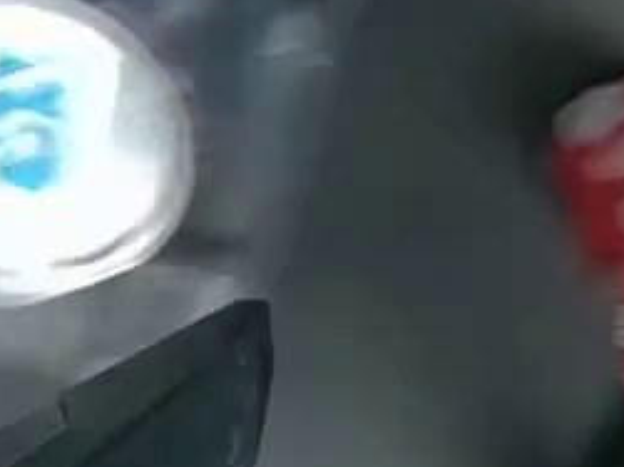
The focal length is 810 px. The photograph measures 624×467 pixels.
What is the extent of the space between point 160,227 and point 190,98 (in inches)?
1.93

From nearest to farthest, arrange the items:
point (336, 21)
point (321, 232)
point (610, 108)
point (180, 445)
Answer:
point (180, 445) < point (610, 108) < point (336, 21) < point (321, 232)

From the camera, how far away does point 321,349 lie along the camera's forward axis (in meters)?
0.314

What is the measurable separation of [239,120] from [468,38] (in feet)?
0.264

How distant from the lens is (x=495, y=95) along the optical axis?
264 millimetres

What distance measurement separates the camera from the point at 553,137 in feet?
0.879

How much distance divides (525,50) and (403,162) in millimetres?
56

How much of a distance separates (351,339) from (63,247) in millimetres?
108

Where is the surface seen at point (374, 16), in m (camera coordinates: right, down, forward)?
(0.020, -0.069, 0.257)

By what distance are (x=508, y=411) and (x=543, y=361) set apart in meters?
0.027

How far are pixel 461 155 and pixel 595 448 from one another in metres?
0.141

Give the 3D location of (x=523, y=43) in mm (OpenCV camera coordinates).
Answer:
(69, -62, 256)

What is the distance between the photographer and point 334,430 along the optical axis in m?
0.330

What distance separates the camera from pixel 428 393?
0.319m

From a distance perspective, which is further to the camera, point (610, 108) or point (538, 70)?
point (538, 70)

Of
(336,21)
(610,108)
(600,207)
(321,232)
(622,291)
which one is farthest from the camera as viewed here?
(321,232)

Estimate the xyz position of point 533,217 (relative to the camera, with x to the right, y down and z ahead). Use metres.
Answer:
(0.079, -0.006, 0.281)

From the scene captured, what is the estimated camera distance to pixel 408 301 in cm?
30.1

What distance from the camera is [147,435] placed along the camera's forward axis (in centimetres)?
7.7

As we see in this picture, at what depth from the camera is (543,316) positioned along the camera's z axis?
0.981ft

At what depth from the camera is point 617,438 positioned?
1.047 feet

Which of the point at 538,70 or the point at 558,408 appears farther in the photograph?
the point at 558,408
